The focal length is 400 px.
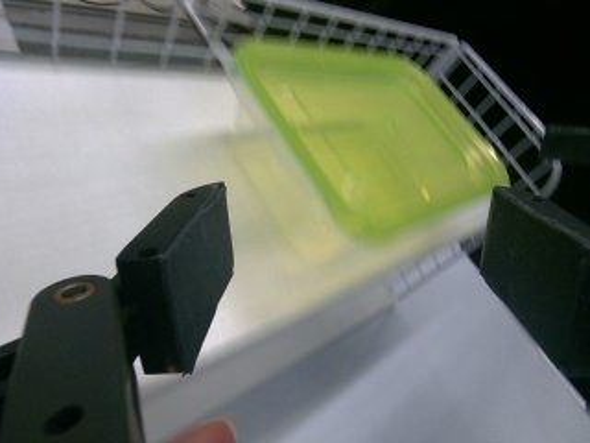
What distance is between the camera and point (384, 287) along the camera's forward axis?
1.540 ft

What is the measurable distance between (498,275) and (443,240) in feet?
0.533

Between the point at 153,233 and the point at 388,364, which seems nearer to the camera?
the point at 153,233

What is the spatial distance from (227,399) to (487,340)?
14.38 inches

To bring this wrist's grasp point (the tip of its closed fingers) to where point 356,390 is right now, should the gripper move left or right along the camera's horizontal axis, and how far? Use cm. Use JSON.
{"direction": "right", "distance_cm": 4.7}

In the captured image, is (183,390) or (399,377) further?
(399,377)

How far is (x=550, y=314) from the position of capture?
78 mm

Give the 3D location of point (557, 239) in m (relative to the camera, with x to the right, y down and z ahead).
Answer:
(0.052, 0.004, 0.075)

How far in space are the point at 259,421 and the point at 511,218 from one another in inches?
12.10

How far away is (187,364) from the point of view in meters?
0.079

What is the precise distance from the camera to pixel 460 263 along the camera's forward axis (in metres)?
0.587

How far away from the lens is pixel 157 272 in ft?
0.235

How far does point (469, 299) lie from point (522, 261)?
1.675ft

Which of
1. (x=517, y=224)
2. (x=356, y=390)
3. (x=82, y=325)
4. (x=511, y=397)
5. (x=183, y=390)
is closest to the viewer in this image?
(x=82, y=325)

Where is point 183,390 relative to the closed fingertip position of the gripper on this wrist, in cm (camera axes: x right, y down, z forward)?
(-9.9, 13.4, 20.8)

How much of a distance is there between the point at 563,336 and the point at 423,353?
41.4 cm

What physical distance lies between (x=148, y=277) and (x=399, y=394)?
0.400 meters

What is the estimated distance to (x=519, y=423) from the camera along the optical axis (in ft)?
1.492

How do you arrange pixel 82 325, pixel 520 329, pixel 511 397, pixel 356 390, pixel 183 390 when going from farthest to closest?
pixel 520 329, pixel 511 397, pixel 356 390, pixel 183 390, pixel 82 325

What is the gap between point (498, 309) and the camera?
565 mm

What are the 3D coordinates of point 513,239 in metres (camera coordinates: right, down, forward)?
(0.051, 0.004, 0.090)

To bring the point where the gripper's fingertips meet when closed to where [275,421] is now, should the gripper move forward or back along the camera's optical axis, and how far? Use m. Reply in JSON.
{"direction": "forward", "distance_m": 0.235}

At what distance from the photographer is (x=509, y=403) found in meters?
0.466

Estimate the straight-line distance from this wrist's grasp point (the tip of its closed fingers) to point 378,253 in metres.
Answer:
0.119

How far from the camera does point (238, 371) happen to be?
341mm

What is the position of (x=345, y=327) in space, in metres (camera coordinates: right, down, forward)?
(0.053, 0.110, 0.412)
